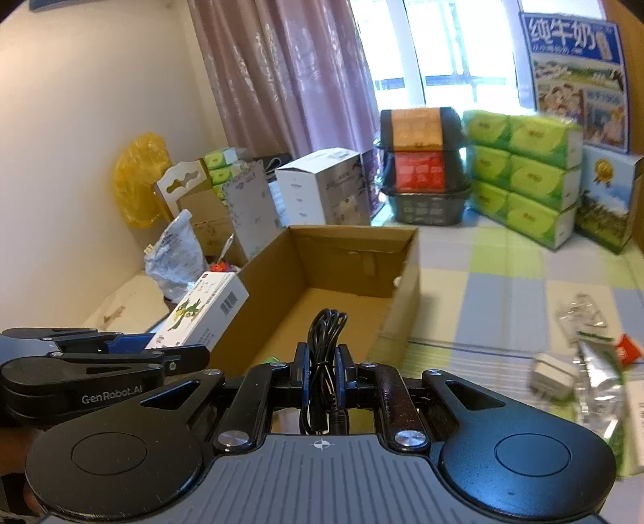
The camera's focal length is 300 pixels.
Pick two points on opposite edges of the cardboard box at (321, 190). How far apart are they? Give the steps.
Actual size ≈ 18.0 cm
Edges: (282, 197), (365, 184)
Size in pixels = √((365 - 282)² + (197 - 184)²) = 84 px
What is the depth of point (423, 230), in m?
0.634
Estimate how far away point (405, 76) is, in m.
1.327
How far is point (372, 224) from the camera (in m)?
0.704
